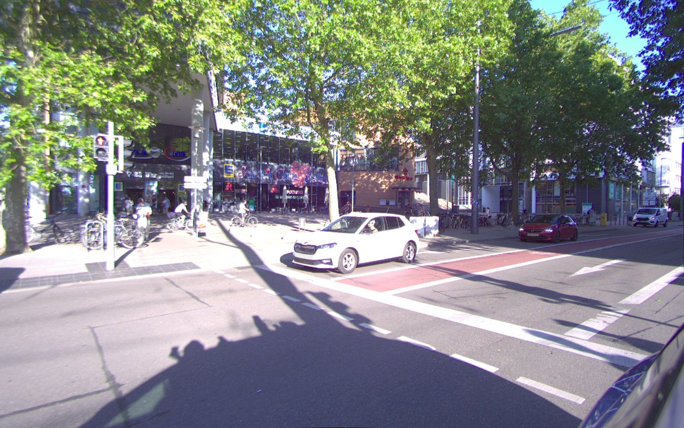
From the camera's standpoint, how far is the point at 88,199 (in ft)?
112

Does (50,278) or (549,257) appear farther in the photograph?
(549,257)

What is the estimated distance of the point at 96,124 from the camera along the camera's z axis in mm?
11108

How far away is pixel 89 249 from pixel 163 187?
24.0m

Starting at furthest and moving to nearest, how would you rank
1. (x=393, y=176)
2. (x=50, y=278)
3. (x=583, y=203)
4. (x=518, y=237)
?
(x=583, y=203) → (x=393, y=176) → (x=518, y=237) → (x=50, y=278)

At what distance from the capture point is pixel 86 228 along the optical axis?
11.4 m

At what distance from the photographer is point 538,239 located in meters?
17.9

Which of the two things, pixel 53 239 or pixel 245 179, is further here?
pixel 245 179

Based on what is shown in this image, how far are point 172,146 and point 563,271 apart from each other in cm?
3481

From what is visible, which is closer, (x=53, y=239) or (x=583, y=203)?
(x=53, y=239)

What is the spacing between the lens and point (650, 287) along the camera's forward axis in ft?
22.2

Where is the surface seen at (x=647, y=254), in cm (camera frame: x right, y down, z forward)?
(1063, 145, 1212)

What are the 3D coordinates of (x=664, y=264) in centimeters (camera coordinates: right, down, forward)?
(892, 142, 965)

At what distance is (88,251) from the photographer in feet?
36.3

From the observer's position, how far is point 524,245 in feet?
50.0

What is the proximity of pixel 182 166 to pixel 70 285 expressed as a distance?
29.2 metres

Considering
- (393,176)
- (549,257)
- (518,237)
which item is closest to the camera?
(549,257)

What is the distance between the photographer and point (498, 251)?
12951mm

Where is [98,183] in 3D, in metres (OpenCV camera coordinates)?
(-23.28, -2.50, 34.49)

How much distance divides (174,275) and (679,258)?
1467 cm

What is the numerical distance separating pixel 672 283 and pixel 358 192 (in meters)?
44.1

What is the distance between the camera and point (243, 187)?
43313 mm

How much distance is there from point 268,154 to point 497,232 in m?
31.6
